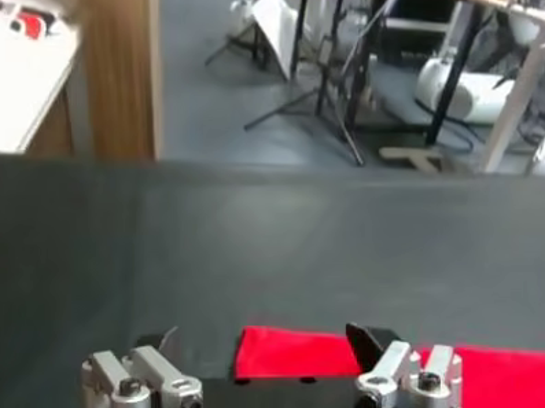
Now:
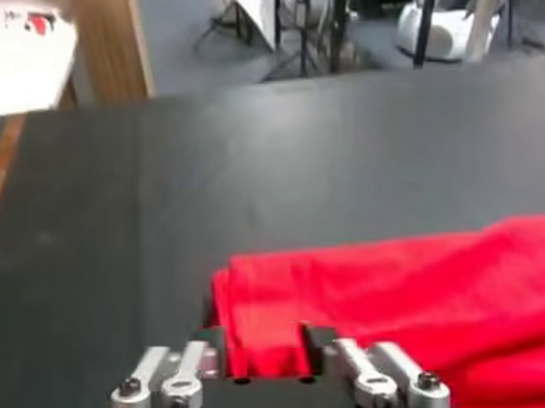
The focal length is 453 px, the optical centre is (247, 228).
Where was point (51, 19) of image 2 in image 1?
[49, 20]
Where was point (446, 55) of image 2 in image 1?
[465, 117]
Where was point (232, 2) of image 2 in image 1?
[253, 23]
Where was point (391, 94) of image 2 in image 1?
[494, 214]
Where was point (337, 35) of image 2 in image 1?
[360, 79]
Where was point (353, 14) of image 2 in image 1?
[373, 56]
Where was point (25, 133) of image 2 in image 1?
out of view
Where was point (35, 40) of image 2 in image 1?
[22, 45]
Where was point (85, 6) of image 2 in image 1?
[96, 9]
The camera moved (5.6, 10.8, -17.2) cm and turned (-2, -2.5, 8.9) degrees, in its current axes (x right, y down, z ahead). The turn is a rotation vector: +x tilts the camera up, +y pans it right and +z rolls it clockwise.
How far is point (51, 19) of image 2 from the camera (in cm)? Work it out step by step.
Same point in image 1: (49, 20)
Lens distortion: small
With the camera's turn undone = (49, 20) rotated by (2, 2.5, -8.9) degrees = (39, 37)
Parallax in y = 37 - 19 = 18 px
Pixels from centre = 37 - 228 = -191 px
Depth = (focal length × move down - pixels from centre × move ahead) / parallax = (453 × 10.8 - (-191) × (-17.2)) / 18 = (4892.4 - 3285.2) / 18 = 1607.2 / 18 = 89.3 cm
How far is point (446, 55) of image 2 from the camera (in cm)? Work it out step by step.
Same point in image 1: (465, 117)
Lens distortion: small
With the camera's turn undone = (465, 117) rotated by (2, 2.5, -8.9) degrees = (470, 62)
Parallax in x = 470 - 446 = 24 px
Pixels from centre = 470 - 247 = 223 px
Depth = (focal length × move right - pixels from centre × move ahead) / parallax = (453 × 5.6 - 223 × (-17.2)) / 24 = (2536.8 - (-3835.6)) / 24 = 6372.4 / 24 = 265.5 cm
